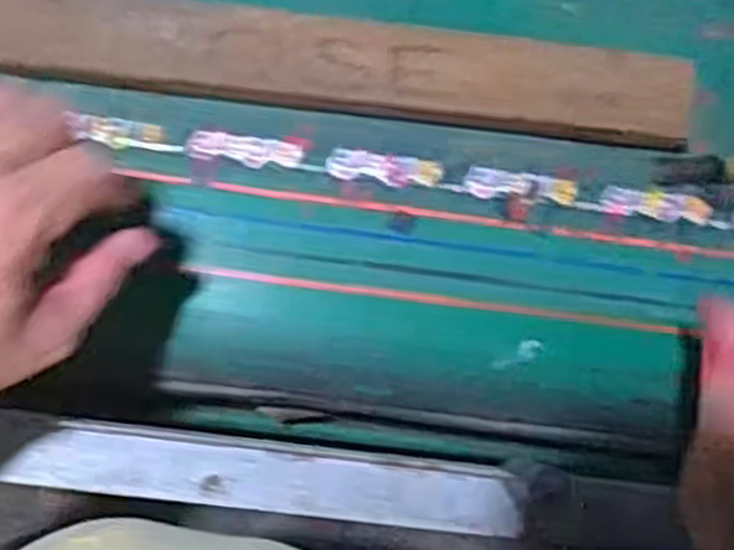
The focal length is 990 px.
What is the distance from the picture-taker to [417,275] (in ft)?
1.81

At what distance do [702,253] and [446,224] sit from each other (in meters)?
0.15

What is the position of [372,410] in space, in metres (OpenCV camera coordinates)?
(0.002, 0.076, 0.543)

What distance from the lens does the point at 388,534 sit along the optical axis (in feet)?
1.75

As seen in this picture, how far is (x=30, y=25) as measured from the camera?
0.50 metres

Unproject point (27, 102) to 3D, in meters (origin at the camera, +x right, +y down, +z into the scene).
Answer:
(-0.129, -0.065, 0.376)

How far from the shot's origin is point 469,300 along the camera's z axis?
55.6cm

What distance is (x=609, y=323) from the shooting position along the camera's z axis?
1.793ft

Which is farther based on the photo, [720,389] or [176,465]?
[176,465]

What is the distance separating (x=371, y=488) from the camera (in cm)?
53.6

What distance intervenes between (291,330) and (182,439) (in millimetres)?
84

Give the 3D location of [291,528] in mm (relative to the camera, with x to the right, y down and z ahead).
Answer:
(-42, 140, 530)

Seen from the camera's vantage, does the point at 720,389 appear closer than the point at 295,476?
Yes

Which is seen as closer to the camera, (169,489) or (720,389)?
(720,389)

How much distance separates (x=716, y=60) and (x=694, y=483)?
0.27 m

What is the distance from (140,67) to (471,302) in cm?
21.7

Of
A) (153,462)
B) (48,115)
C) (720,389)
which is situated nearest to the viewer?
(48,115)

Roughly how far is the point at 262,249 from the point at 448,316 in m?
0.11

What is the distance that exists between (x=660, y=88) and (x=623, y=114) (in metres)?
0.02

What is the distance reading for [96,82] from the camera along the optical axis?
0.51 m

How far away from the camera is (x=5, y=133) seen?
14.28 inches

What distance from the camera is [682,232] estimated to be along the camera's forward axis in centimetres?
56.8

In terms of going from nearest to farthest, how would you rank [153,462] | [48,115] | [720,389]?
[48,115] → [720,389] → [153,462]
